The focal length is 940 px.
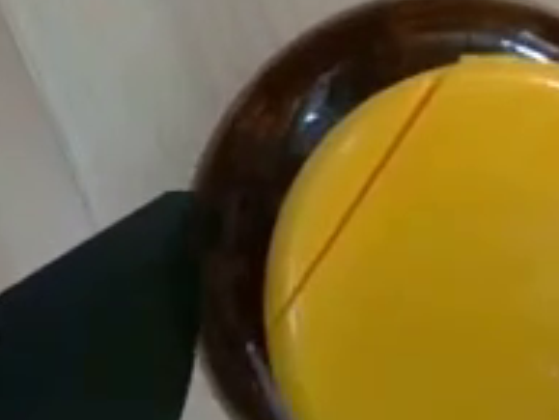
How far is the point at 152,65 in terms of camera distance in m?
0.23

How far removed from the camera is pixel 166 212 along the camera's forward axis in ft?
0.33

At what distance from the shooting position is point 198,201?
4.19 inches

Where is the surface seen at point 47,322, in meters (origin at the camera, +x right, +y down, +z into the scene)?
(-0.017, 0.008, 0.076)

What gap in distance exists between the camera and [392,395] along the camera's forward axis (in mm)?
90

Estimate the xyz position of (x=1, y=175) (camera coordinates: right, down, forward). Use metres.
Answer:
(-0.107, -0.015, 0.382)

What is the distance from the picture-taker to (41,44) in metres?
0.23

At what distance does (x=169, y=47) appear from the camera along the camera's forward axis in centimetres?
23.1

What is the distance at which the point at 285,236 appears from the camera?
0.09 meters

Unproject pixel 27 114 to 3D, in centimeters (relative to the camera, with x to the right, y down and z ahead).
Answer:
(-9.7, -3.8, 38.0)

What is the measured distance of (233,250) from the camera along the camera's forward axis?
0.10 m

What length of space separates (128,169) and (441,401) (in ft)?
0.51

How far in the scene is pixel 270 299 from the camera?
92 millimetres
